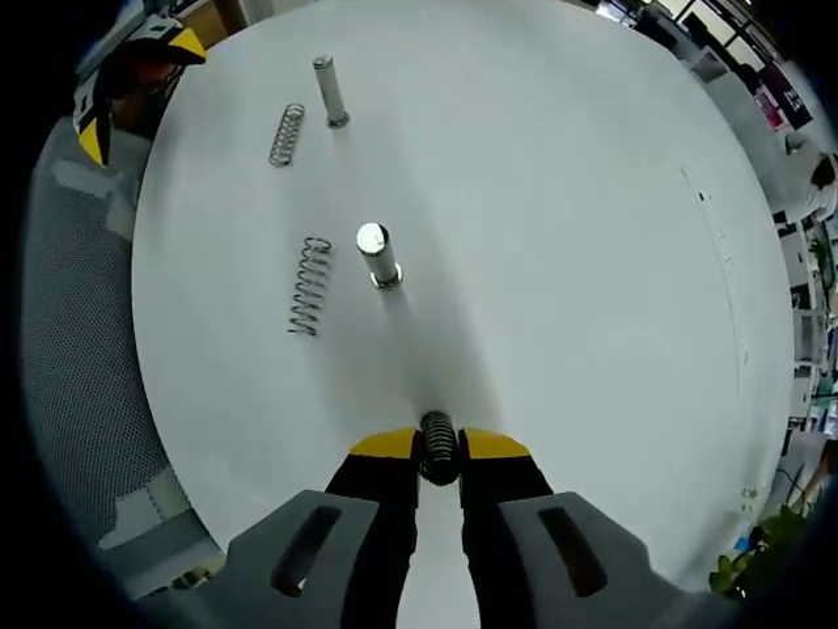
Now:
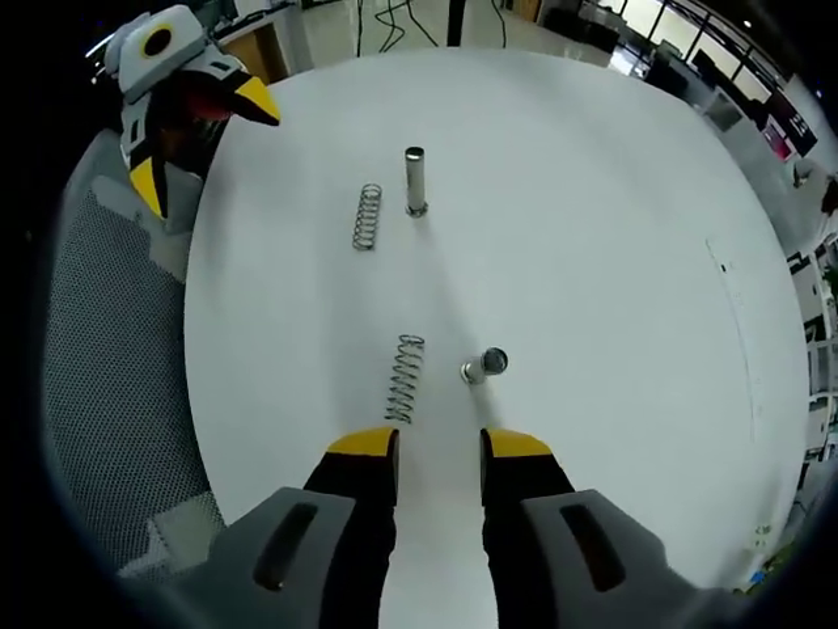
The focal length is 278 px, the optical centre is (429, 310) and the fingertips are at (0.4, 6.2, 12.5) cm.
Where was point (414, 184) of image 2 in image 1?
[329, 94]
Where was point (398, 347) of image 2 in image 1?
[302, 251]
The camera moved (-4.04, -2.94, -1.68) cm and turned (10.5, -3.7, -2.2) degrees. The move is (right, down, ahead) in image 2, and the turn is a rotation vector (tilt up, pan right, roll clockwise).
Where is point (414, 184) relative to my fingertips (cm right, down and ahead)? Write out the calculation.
Match in image 1: (329, 94)
Lens distortion: too large to triangulate
Depth: about 16.9 cm
Right of the camera: about -1.0 cm
Down from the camera: about -8.3 cm
From the fingertips = (right, down, depth) - fingertips = (-1.0, -8.3, 16.9) - (0.4, 6.2, 12.5) = (-1.4, -14.5, 4.4) cm
Between the fingers? no
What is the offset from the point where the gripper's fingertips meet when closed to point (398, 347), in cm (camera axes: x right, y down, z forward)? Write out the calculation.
Match in image 1: (302, 251)
Lens distortion: too large to triangulate
Depth: about 17.1 cm
Right of the camera = (x - centre x) * depth / focal length = (398 - 429) * 17.1 / 278 = -1.9 cm
Down from the camera = (y - centre y) * depth / focal length = (347 - 310) * 17.1 / 278 = 2.3 cm
From the fingertips = (right, down, depth) - fingertips = (-1.9, 2.3, 17.1) - (0.4, 6.2, 12.5) = (-2.3, -3.9, 4.6) cm
Between the fingers? no
